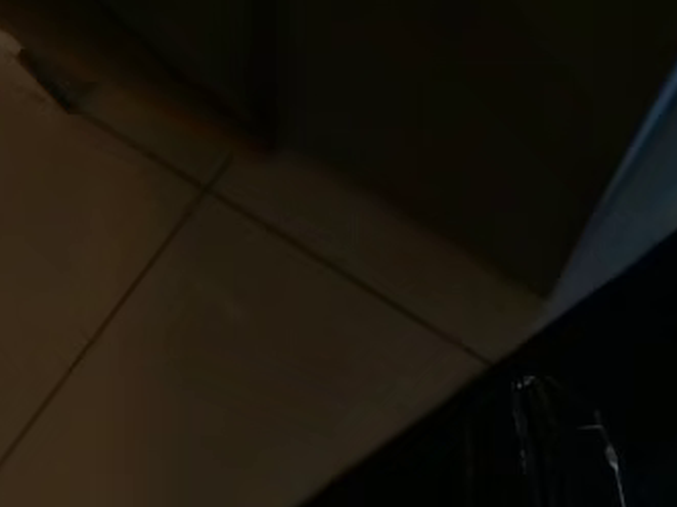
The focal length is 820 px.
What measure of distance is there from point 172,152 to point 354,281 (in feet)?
0.723

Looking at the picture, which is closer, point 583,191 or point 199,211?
point 583,191

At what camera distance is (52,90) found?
2.745 ft

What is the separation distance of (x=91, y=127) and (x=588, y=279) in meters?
0.503

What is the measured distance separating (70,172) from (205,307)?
0.193m

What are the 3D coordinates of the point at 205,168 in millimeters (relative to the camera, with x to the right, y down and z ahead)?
(-123, -80, 822)

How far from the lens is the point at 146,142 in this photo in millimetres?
839

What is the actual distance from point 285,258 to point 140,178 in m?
0.163

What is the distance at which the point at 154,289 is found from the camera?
0.801 meters

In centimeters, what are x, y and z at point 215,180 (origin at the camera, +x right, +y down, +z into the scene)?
(-11.3, -6.8, 81.7)

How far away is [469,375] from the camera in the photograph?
730 mm

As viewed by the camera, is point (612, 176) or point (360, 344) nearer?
point (612, 176)

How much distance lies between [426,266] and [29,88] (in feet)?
1.408

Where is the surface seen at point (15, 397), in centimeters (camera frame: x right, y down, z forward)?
(-29.3, 13.4, 79.6)

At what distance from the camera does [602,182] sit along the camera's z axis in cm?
44.3

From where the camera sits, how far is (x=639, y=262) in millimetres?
728

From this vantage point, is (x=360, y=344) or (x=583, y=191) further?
(x=360, y=344)

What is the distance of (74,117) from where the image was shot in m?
0.858

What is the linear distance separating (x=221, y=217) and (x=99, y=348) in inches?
6.52

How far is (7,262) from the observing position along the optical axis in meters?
0.833

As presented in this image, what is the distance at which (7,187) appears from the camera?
852 millimetres
